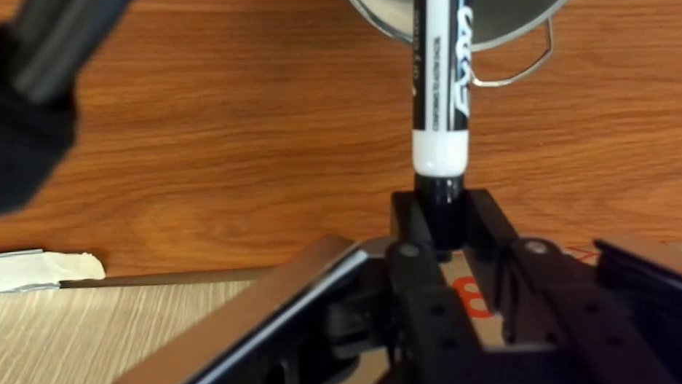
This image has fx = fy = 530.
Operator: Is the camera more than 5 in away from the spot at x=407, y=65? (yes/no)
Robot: Yes
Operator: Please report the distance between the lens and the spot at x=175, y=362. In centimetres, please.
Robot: 9.4 cm
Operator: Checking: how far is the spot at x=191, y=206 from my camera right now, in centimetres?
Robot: 29.2 cm
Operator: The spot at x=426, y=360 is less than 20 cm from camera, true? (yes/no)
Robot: Yes
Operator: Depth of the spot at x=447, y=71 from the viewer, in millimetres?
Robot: 150 mm
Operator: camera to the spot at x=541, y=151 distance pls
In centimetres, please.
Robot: 28.9 cm
